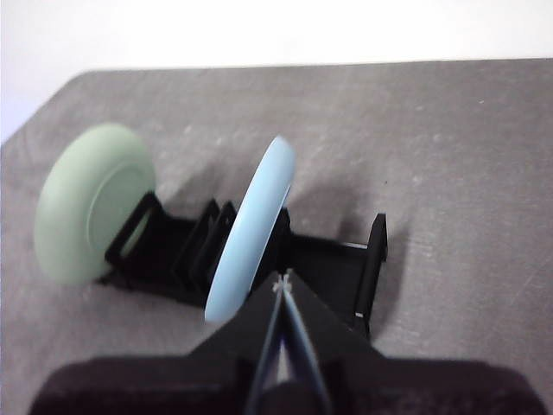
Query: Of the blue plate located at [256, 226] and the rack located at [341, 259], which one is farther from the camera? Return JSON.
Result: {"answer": "rack"}
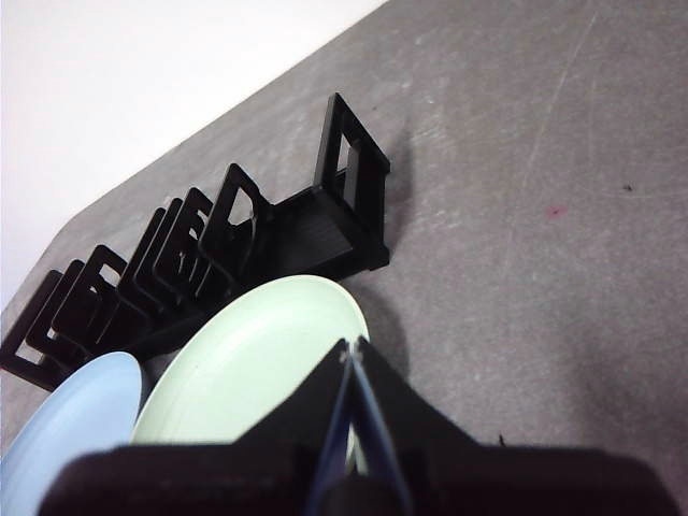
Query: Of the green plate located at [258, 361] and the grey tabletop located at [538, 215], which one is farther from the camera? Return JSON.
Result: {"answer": "green plate"}
